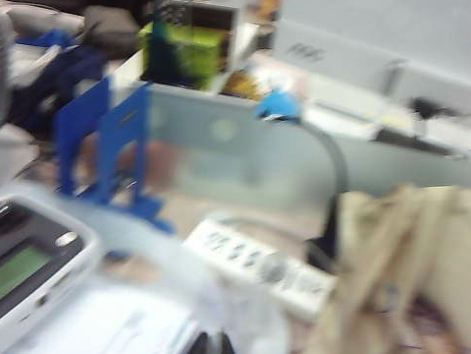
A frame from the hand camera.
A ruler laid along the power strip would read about 19.2 cm.
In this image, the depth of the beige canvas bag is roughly 51.5 cm.
